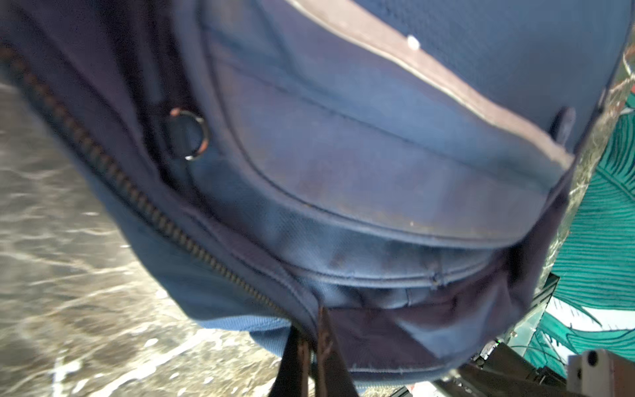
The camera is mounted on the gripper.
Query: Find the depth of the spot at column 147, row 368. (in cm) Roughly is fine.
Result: 13
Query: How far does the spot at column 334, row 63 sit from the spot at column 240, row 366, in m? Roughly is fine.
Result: 0.20
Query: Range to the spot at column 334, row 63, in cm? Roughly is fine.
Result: 6
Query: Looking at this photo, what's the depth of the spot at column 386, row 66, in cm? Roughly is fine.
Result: 7
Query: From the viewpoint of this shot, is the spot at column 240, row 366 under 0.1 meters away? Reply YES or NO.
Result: NO
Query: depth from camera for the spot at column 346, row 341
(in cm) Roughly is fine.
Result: 11
